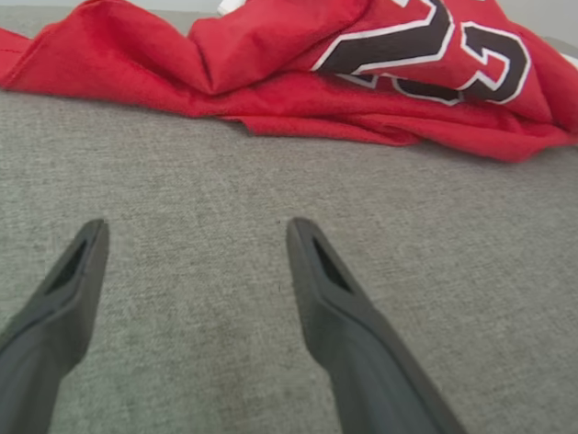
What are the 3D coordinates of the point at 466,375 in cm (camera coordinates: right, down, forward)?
(5.5, 5.0, 15.4)

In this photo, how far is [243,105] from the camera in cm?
20.6

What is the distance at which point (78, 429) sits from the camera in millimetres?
100

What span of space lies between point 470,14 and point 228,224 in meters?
0.157

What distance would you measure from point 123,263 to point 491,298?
0.135 meters

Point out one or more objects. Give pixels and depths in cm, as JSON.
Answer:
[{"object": "garment", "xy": [357, 54], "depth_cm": 20.8}]

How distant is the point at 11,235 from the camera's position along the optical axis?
0.128 meters

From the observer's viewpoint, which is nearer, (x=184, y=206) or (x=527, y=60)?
(x=184, y=206)

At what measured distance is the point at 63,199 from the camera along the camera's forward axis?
14.5cm

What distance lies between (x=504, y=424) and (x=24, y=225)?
0.528 ft

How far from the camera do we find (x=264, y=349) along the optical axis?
134 mm

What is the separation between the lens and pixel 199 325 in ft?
0.432

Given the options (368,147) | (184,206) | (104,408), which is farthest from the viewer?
(368,147)

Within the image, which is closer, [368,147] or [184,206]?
[184,206]

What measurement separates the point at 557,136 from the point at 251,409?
0.703 feet

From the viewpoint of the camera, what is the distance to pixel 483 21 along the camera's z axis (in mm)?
232

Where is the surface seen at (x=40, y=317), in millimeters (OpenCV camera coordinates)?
(-42, 17, 70)

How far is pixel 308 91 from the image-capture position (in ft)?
0.703
